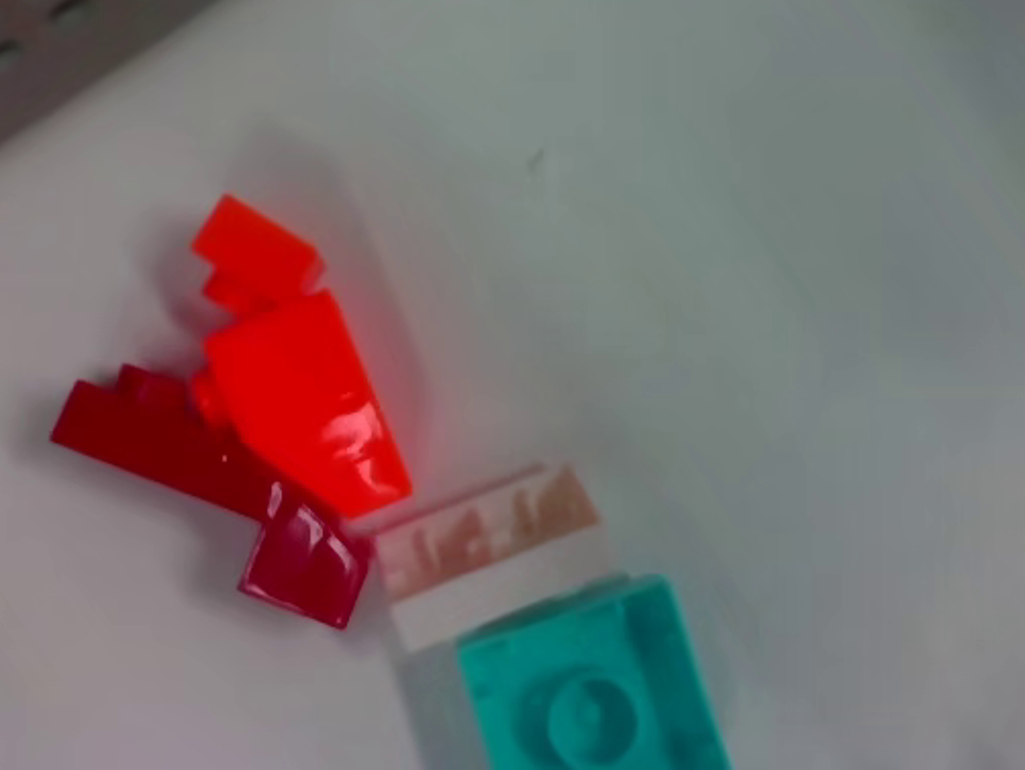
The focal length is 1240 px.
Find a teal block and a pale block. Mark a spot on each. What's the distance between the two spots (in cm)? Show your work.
Teal block: pixel (595, 699), depth ≈ 17.6 cm
Pale block: pixel (480, 536), depth ≈ 18.0 cm
Offset across the image ≈ 2.7 cm
Depth offset = 18.0 − 17.6 = 0.4 cm
Total distance = √(offset across the image² + depth offset²) = √(2.7² + 0.4²) = 2.7 cm
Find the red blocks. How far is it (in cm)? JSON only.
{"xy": [278, 405], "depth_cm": 17.2}
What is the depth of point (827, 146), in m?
0.196
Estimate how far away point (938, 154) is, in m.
0.197
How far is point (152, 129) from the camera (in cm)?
18.9
